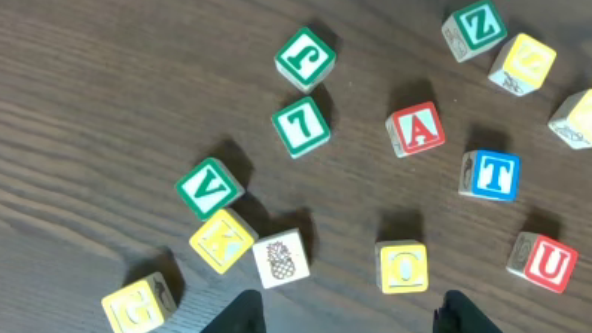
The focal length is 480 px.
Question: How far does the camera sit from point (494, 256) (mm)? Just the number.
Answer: 337

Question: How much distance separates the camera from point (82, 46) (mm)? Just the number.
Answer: 354

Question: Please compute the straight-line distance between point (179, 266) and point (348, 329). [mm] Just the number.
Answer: 124

